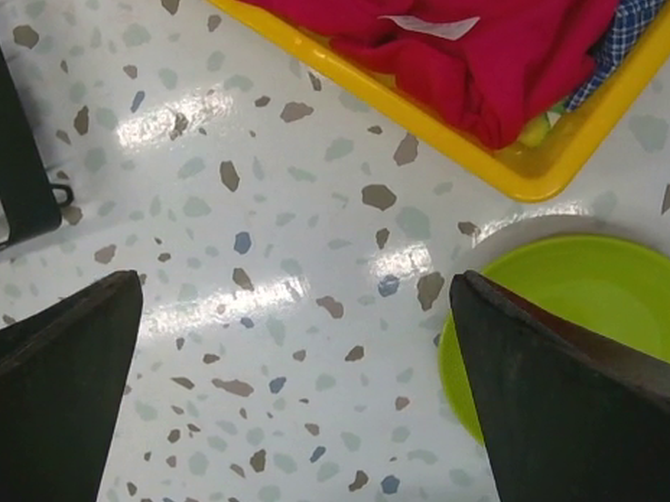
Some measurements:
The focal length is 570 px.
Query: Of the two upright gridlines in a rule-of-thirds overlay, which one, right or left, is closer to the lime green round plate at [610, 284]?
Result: Right
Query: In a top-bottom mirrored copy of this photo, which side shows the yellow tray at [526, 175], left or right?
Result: Right
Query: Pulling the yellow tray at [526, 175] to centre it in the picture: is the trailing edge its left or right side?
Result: Right
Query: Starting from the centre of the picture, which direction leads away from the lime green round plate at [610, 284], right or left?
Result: Left
